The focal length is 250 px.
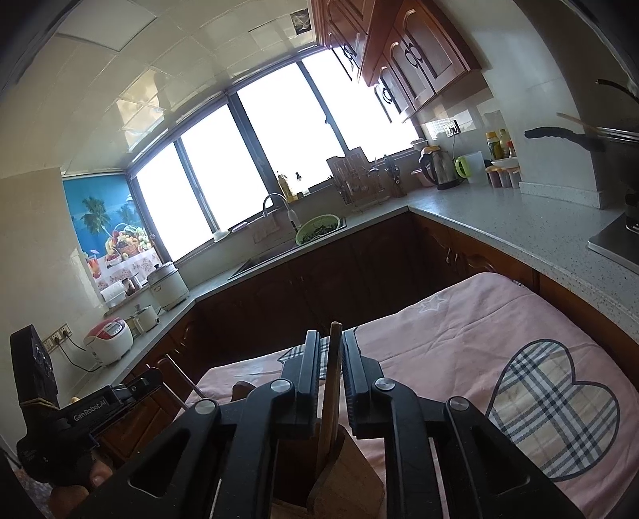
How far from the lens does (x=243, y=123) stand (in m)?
1.737

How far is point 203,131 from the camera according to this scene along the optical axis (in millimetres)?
1747

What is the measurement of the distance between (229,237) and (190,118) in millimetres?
1205

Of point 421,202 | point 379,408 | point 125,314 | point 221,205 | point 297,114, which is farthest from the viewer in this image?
point 221,205

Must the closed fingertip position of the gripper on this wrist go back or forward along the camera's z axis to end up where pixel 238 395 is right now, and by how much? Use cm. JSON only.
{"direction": "forward", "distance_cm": 4.4}

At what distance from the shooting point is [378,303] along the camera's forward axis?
1461mm

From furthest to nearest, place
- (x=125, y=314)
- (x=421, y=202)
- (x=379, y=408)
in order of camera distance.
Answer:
1. (x=125, y=314)
2. (x=421, y=202)
3. (x=379, y=408)

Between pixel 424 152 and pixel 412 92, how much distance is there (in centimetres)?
43.7

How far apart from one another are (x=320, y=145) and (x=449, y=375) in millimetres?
1974

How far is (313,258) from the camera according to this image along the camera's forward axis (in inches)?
54.55

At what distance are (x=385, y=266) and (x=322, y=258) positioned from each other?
1.201 ft

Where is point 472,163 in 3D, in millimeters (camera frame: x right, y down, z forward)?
(734, -545, 970)

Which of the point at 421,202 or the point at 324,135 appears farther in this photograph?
the point at 324,135

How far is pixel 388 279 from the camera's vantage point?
1404 mm

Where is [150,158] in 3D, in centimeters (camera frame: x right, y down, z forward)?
(-167.6, -111.0, 173.9)

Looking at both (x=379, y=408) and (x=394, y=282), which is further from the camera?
(x=394, y=282)

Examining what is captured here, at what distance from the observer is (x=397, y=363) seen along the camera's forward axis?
1.167 ft

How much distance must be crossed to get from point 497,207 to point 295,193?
1518 mm

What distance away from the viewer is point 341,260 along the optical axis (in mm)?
1383

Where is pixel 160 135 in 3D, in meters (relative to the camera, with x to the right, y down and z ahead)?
(-1.540, -1.301, 1.657)

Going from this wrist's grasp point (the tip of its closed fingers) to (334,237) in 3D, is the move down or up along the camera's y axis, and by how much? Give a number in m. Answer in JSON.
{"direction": "up", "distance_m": 0.235}

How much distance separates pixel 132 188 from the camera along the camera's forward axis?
5.846 ft

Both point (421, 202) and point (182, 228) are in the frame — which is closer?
point (421, 202)

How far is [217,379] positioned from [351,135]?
6.468 feet

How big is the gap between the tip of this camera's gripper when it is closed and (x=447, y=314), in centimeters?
35.2

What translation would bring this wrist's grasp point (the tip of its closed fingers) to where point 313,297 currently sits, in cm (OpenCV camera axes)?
(-6.7, 10.7, 133.9)

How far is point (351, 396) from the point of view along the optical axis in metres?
0.072
